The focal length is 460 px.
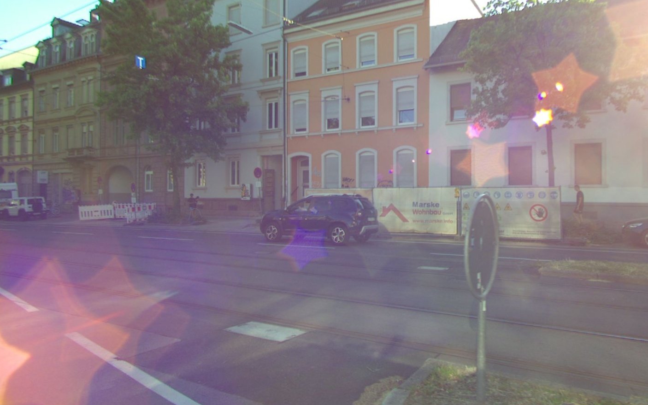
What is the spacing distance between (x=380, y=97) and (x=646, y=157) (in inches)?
501

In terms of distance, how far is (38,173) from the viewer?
4218cm

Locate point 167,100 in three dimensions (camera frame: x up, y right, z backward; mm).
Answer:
(5381, -8393, -25005)

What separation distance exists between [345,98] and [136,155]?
18.8 m

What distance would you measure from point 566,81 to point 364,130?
40.3 feet

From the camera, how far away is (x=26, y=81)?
151 ft

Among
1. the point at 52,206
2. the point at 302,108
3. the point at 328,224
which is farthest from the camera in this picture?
the point at 52,206

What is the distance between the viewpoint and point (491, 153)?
71.5ft

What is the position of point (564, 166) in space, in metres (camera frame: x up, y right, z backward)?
(1.56, 10.76, -20.11)

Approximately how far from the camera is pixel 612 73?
14.9 metres

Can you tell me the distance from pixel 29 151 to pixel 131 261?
41157 millimetres

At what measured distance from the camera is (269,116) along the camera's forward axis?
3095 cm

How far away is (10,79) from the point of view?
4746 cm

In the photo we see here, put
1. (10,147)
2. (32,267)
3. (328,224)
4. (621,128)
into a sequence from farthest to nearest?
(10,147) > (621,128) > (328,224) > (32,267)

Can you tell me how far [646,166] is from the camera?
18447 mm

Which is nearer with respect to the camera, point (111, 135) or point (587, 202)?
point (587, 202)

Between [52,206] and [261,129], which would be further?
[52,206]

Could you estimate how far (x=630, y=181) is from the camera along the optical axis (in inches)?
740

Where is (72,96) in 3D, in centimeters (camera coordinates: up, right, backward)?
(911, -2222, -4141)

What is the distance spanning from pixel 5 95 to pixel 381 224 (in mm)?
48814

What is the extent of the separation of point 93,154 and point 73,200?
4.55 m

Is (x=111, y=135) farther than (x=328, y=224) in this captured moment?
Yes

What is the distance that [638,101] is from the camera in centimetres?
1853
